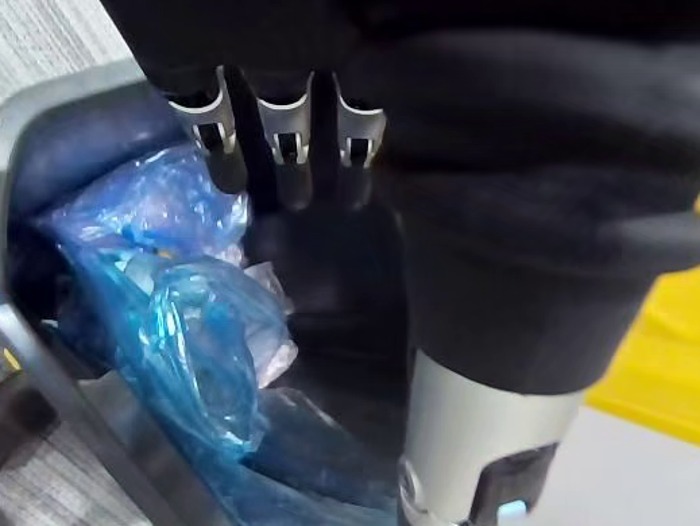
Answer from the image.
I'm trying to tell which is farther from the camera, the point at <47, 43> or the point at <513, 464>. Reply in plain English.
The more distant is the point at <47, 43>.
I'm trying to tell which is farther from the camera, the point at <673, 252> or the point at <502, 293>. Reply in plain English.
I think the point at <502, 293>.
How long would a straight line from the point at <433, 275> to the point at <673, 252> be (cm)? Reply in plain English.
roughly 3.5 centimetres
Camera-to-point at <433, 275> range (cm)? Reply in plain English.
Around 7.1 centimetres.
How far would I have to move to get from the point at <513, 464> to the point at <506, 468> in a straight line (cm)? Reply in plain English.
I get 0.2 centimetres.
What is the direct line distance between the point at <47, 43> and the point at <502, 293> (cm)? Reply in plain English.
Around 59.2 centimetres, point to point.
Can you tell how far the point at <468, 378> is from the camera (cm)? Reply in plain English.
Looks like 9.2 centimetres.
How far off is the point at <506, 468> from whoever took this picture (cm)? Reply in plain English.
It's roughly 10.0 centimetres from the lens.
